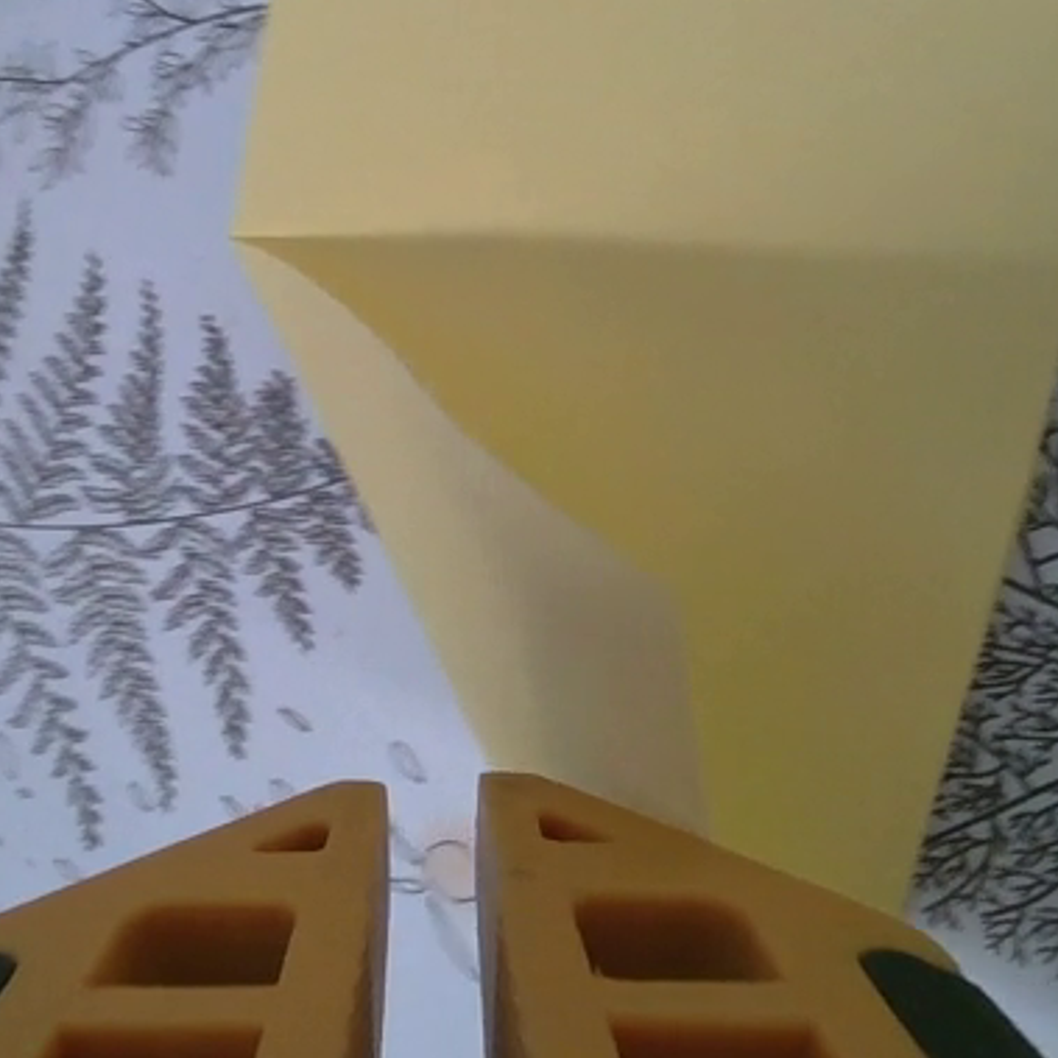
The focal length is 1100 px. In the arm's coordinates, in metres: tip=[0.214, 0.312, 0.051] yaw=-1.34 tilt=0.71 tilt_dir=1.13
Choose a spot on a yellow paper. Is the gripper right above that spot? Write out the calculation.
Yellow paper: at (693, 101)
Where the gripper would land: (609, 730)
Offset right in the image ≈ 0.010 m
Offset up in the image ≈ 0.068 m
Image right, in the arm's axes = (cos(yaw), sin(yaw)) = (cos(-1.34), sin(-1.34)) = (0.229, -0.973)
Image up, in the arm's axes = (-sin(yaw), cos(yaw)) = (0.973, 0.229)
Move = offset right × image right + offset up × image up = 0.010 × (0.229, -0.973) + 0.068 × (0.973, 0.229) = (0.068, 0.006) m
Target = tip + move = (0.214, 0.312) + (0.068, 0.006) = (0.282, 0.318) m
Distance to move = √(0.068² + 0.006²) = 0.068 m
Lined up (within 0.02 m)? 0.068 ≥ 0.02, so no
